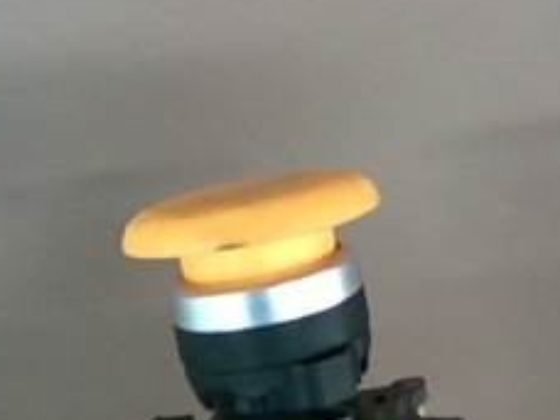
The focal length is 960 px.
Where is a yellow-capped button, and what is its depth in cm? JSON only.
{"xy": [244, 234], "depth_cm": 13.1}
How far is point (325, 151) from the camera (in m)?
0.24
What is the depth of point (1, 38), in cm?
23.6
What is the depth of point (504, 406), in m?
0.25
